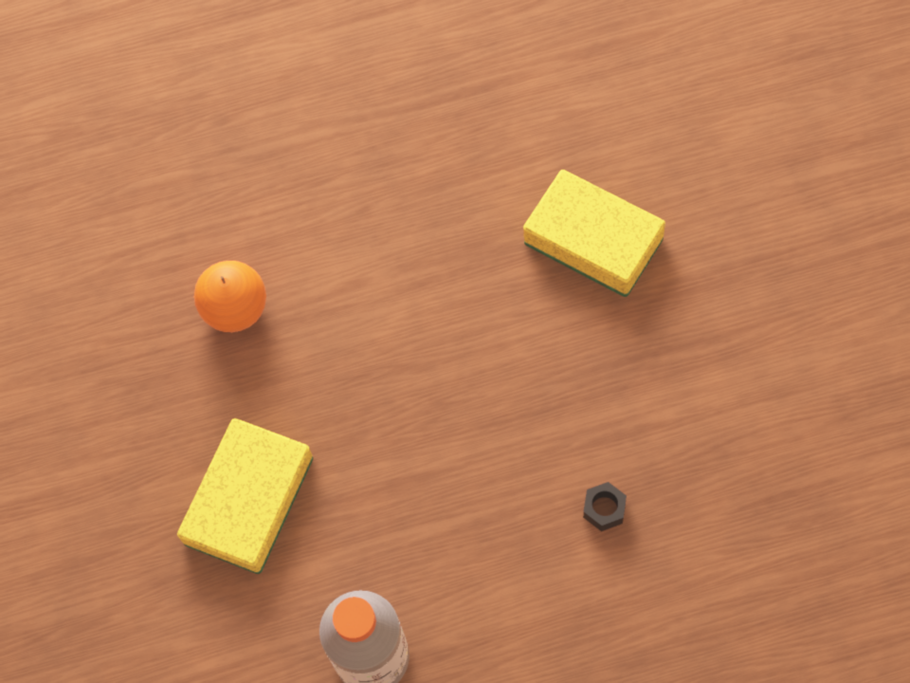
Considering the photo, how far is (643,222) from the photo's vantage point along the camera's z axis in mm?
1417

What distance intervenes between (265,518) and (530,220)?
336 millimetres

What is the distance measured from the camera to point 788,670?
129.5 centimetres

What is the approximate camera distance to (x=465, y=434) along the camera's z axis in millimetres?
1386

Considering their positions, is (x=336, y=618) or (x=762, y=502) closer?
(x=336, y=618)

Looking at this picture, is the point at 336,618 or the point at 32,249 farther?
the point at 32,249

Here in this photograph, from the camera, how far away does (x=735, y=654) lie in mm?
1302

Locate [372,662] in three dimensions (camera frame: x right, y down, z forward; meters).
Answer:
(-0.060, 0.234, 1.223)

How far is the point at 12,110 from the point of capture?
5.034ft

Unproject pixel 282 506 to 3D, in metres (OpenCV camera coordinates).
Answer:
(-0.138, 0.132, 1.343)

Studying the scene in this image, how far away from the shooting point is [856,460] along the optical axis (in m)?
1.358

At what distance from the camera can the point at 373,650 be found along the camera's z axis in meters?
1.219

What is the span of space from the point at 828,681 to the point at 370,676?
353 mm

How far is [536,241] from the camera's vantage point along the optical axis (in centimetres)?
142.8

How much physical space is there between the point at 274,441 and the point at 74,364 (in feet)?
0.655

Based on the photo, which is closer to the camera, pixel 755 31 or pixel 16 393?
pixel 16 393

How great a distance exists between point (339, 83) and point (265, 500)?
40.8 cm

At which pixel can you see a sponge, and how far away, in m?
(245, 496), 1.346 m
